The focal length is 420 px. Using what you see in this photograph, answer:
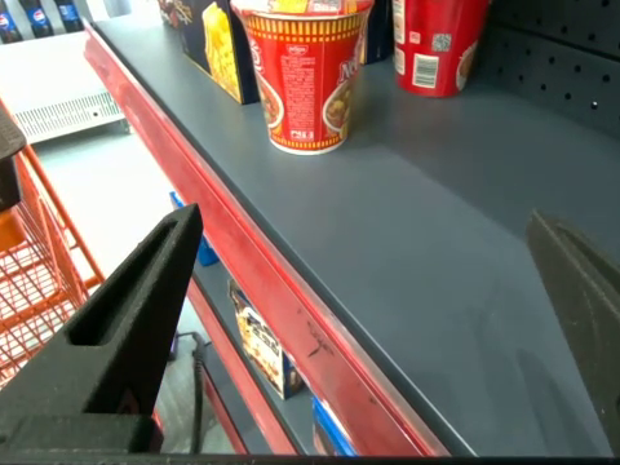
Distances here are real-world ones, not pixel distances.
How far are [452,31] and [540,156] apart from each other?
0.144m

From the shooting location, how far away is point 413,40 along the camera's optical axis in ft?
1.285

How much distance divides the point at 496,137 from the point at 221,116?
23.8 centimetres

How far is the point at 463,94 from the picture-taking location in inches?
15.57

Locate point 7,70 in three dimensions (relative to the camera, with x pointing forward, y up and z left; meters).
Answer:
(1.820, 0.673, 1.252)

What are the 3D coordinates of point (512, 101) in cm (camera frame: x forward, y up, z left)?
(38.5, 12.4, -19.1)

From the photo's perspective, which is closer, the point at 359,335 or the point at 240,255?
the point at 359,335

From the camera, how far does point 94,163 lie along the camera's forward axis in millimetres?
1845

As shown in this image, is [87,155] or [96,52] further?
[87,155]

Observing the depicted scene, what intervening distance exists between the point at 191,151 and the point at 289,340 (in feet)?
0.575

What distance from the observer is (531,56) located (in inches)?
15.99

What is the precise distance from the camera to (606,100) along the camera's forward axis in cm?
35.9

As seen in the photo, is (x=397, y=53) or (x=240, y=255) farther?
(x=397, y=53)

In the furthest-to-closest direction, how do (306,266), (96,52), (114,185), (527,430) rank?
1. (114,185)
2. (96,52)
3. (306,266)
4. (527,430)

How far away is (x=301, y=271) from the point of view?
25.8 centimetres

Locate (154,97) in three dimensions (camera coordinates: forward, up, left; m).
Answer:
(0.421, 0.132, 0.151)

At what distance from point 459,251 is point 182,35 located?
15.64 inches

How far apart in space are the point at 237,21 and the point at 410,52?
163 mm

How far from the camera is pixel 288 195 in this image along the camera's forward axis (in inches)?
11.95

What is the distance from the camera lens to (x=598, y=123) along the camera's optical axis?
36.9 centimetres

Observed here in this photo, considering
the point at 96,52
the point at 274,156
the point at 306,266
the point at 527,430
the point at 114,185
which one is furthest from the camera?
the point at 114,185

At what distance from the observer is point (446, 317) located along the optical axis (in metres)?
0.227

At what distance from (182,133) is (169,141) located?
1.4 centimetres
